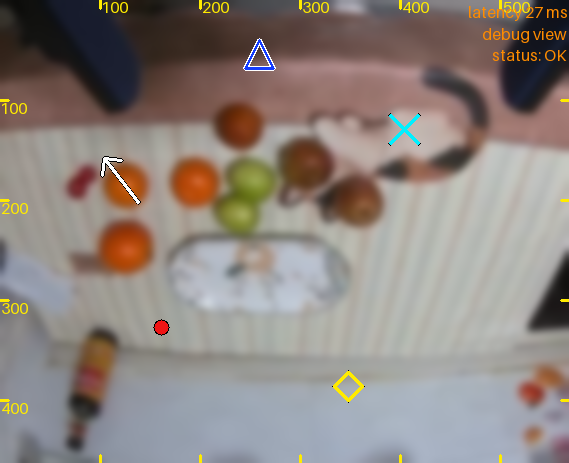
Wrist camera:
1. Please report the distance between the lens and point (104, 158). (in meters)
around 0.566 m
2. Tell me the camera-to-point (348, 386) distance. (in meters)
around 0.786 m
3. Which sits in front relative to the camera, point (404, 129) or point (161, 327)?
point (404, 129)
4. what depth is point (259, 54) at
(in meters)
around 0.492 m
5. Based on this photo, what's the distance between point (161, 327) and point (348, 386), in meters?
around 0.366 m
